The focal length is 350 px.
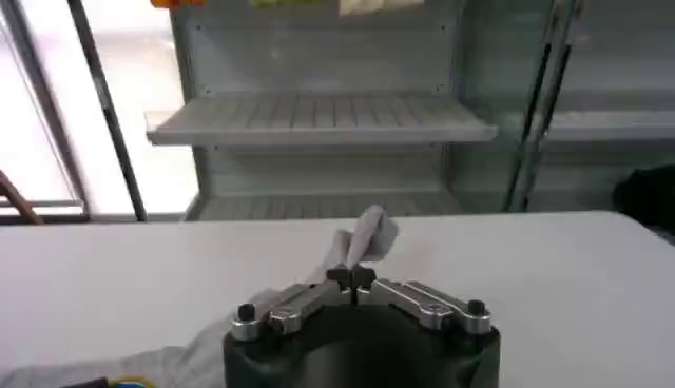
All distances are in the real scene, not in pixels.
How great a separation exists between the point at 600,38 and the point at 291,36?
1042mm

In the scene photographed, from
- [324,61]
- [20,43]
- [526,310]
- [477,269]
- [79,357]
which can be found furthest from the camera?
[20,43]

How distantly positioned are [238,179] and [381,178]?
547 mm

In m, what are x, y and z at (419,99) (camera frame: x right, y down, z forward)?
(0.256, -0.333, 1.151)

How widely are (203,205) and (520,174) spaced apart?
3.530 ft

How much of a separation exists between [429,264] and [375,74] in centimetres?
99.7

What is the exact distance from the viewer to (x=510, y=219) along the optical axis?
402 millimetres

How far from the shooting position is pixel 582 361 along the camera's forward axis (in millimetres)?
240

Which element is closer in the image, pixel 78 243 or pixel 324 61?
pixel 78 243

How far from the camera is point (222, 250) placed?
0.35 metres

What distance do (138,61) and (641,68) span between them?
1.87 meters

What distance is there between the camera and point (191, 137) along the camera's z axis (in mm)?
884

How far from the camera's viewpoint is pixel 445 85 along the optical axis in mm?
1215

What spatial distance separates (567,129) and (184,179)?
149.3 centimetres

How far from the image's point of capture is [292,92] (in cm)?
121.6

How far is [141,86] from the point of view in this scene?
4.631 ft

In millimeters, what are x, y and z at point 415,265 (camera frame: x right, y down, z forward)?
(70, 61, 331)

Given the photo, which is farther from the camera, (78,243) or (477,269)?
(78,243)

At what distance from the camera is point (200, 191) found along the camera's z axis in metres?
1.33

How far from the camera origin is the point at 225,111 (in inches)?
40.78

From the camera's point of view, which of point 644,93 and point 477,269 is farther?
point 644,93

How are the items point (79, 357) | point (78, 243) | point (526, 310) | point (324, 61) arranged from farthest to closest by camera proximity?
point (324, 61), point (78, 243), point (526, 310), point (79, 357)

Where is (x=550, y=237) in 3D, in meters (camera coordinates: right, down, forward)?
(0.222, 0.040, 0.370)
